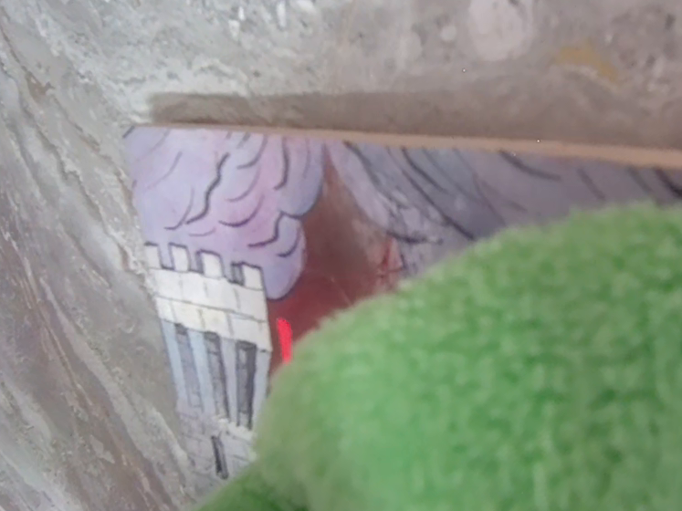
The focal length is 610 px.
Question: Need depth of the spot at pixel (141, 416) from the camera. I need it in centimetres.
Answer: Approximately 19.7 centimetres.

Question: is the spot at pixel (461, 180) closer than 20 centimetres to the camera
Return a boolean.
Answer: True

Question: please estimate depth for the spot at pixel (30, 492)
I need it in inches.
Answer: Approximately 11.8 inches.

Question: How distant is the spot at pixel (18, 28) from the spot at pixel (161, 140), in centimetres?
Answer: Approximately 7.6 centimetres.

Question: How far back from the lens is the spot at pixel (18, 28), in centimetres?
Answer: Approximately 18.8 centimetres.

